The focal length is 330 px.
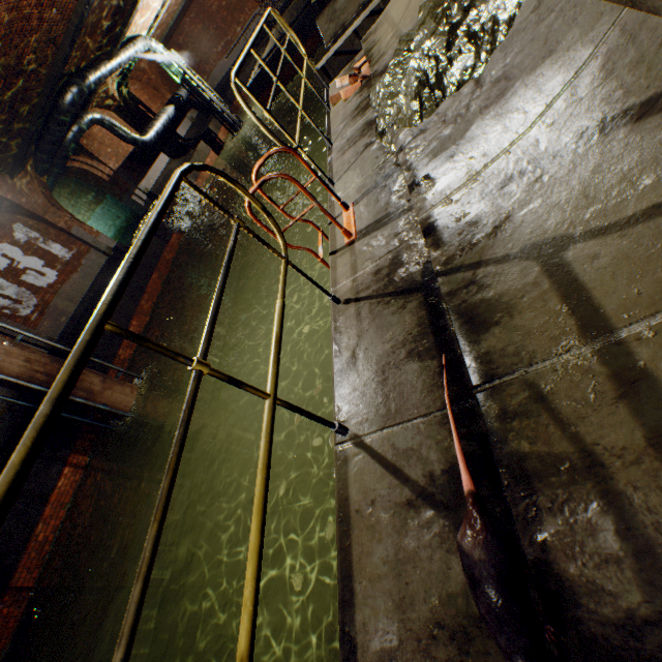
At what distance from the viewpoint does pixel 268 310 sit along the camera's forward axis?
14.6 metres

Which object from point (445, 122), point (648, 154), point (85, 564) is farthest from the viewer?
point (85, 564)

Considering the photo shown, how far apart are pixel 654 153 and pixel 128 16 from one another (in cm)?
1756

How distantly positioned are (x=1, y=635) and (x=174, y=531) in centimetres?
369

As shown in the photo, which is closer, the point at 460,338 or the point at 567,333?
the point at 567,333

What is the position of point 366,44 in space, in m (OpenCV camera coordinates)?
(0.53, -4.25, 4.92)

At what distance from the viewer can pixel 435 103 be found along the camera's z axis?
2.61m

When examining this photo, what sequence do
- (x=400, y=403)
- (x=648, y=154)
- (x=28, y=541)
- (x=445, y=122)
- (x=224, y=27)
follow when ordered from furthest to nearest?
(x=224, y=27) > (x=28, y=541) > (x=445, y=122) > (x=400, y=403) > (x=648, y=154)

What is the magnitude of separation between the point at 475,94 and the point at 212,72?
102ft

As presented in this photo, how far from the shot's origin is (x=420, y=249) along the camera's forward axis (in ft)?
7.12

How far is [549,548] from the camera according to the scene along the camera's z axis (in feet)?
3.25

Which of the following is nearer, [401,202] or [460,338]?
[460,338]

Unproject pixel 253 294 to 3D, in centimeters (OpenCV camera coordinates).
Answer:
(-369, -176, 1584)

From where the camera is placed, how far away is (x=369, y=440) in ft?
5.70

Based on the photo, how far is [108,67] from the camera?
1299 cm

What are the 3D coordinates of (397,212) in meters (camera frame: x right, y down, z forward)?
(0.51, -0.91, 2.54)

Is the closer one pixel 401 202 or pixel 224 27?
pixel 401 202

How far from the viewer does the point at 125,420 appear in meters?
8.45

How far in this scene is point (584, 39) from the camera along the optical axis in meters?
1.57

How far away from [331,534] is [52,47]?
13080mm

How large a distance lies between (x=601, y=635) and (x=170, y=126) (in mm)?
27528

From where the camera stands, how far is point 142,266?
41.9 feet

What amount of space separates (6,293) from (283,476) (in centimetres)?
1101
